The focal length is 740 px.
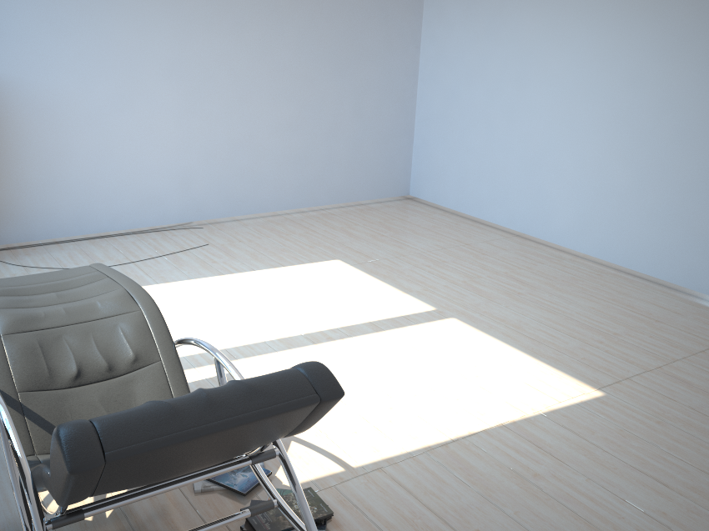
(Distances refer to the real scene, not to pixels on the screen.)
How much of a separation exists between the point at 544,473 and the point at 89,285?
7.16 ft

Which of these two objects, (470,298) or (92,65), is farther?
(92,65)

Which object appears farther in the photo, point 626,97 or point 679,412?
point 626,97

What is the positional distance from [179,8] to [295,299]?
2772 millimetres

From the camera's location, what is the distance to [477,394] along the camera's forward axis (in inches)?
155

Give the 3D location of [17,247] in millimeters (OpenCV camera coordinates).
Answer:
(-2725, -142, 5922)

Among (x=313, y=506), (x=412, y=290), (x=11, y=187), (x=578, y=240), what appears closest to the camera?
(x=313, y=506)

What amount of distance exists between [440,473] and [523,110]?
14.1ft

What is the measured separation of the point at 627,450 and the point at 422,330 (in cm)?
156

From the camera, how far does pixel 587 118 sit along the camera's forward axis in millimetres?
6143

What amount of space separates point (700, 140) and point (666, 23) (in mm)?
891

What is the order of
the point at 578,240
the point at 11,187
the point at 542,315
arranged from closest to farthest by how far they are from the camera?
1. the point at 542,315
2. the point at 11,187
3. the point at 578,240

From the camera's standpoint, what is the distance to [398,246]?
6456 mm

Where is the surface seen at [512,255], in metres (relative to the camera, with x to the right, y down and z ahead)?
(1.35, -0.08, 6.35)

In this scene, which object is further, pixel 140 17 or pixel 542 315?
pixel 140 17

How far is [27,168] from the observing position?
580cm

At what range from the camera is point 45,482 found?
199 centimetres

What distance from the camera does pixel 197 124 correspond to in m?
6.52

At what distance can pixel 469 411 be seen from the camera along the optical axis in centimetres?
377

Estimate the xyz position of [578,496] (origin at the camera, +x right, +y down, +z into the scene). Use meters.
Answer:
(0.95, 0.98, 3.13)

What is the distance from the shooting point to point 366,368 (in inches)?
164

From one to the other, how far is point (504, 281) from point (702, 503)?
2.74 m

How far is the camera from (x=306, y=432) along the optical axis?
3498 mm
